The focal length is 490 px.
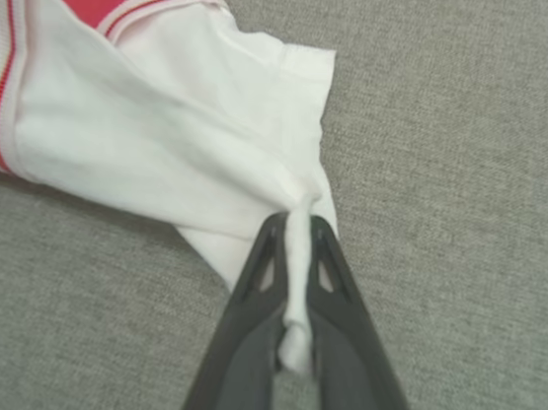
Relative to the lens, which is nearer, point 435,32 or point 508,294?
point 508,294

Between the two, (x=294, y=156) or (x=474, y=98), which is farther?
(x=474, y=98)

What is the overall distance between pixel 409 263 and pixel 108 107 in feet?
0.332

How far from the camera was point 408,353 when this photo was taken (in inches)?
5.19

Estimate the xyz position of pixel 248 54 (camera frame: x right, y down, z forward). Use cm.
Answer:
(-0.9, -5.0, 15.8)

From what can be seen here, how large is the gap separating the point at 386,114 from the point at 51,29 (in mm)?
112

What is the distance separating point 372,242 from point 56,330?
96 mm

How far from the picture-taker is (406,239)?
0.144 m

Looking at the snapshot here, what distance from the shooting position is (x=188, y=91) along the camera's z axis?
15.1cm

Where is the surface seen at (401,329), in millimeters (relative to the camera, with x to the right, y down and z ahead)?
(35, 34, 134)

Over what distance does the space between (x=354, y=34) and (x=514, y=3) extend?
0.214 ft

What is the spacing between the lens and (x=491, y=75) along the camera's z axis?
168mm

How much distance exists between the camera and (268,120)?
0.147 m

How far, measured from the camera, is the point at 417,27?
17.9 cm

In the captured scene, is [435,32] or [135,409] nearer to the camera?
[135,409]

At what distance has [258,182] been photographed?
12.8 cm

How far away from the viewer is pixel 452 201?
148 mm

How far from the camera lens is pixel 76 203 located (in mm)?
156

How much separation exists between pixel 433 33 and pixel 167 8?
9.8 centimetres

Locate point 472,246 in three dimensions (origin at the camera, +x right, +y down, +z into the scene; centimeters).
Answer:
(5.8, 1.2, 14.2)
